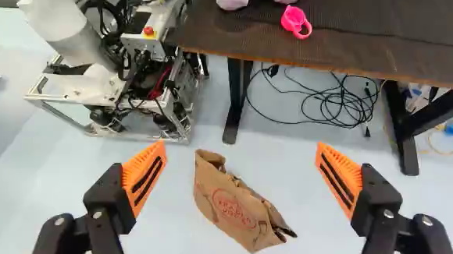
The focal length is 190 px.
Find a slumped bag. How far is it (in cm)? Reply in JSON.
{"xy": [236, 210], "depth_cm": 64.6}
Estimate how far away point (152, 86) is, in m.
0.670
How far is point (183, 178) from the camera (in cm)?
87.4
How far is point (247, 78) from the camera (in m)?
1.137
